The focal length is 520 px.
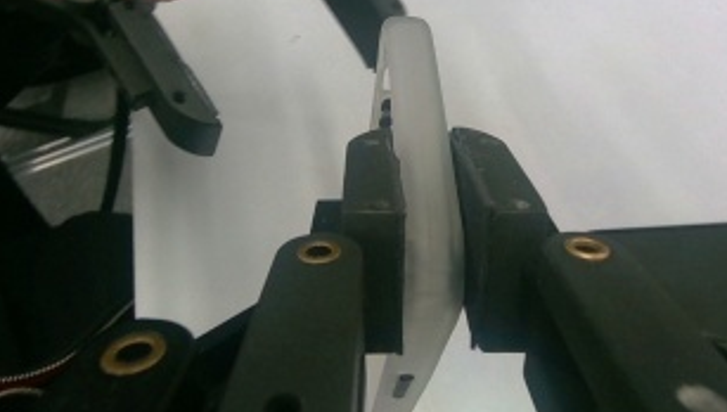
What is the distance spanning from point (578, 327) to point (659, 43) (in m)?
0.317

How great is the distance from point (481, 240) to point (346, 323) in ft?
0.098

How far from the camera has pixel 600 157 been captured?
27.8cm

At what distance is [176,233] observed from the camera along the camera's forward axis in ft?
1.039

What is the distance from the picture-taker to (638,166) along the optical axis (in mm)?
270

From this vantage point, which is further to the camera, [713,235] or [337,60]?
[337,60]

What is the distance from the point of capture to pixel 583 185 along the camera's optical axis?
0.272 metres

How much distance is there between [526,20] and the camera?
0.346 metres

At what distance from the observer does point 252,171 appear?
329 mm

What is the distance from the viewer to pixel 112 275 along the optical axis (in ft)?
1.106

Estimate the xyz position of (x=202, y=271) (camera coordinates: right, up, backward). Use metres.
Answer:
(-0.091, -0.037, -0.298)

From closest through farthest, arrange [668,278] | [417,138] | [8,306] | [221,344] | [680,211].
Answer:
1. [221,344]
2. [417,138]
3. [668,278]
4. [680,211]
5. [8,306]

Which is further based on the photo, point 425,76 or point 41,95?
point 41,95

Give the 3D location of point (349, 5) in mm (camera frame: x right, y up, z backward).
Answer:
(-5, 67, -170)

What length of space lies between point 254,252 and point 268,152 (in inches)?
2.80

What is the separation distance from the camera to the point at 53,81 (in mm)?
1464

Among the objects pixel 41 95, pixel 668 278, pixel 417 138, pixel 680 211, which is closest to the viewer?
pixel 417 138

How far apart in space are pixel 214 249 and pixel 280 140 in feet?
0.271

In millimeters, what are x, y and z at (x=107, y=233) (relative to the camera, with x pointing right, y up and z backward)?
(-176, -18, -363)

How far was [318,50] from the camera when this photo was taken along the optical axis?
37.6 centimetres

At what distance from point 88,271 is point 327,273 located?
0.324m

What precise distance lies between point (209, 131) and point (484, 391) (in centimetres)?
17.0

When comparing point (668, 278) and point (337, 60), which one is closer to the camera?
point (668, 278)
